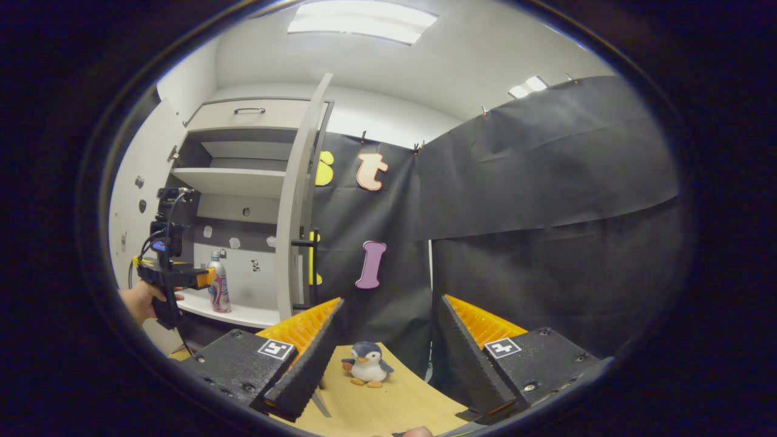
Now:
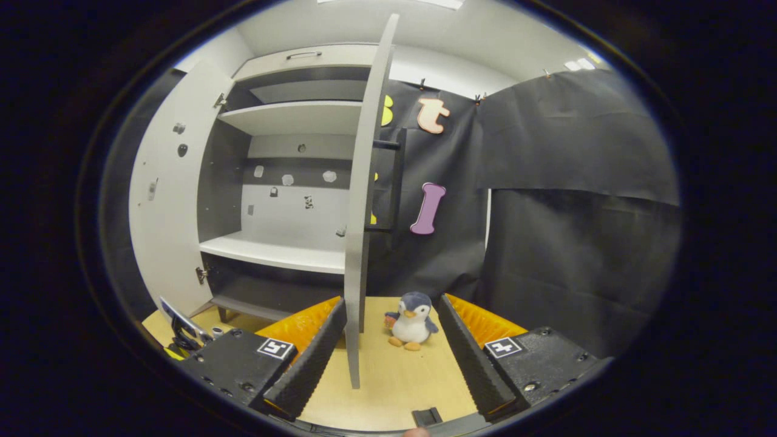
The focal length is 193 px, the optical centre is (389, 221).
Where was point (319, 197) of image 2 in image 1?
[265, 261]
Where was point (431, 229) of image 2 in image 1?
[376, 283]
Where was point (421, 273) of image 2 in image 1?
[373, 322]
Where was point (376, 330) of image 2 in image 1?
[336, 373]
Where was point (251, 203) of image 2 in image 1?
[202, 262]
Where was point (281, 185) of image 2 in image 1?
[229, 247]
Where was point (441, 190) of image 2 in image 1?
[381, 247]
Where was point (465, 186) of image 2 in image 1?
[406, 240]
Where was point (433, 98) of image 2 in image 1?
[372, 152]
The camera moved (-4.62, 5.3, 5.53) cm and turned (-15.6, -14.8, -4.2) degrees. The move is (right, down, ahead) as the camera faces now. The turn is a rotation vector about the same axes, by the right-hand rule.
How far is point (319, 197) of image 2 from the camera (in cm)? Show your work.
In image 1: (265, 261)
Lens distortion: too large to triangulate
Depth by eye: about 61.4 cm
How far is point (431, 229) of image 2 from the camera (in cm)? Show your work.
In image 1: (376, 283)
Lens distortion: too large to triangulate
Depth by eye: about 98.5 cm
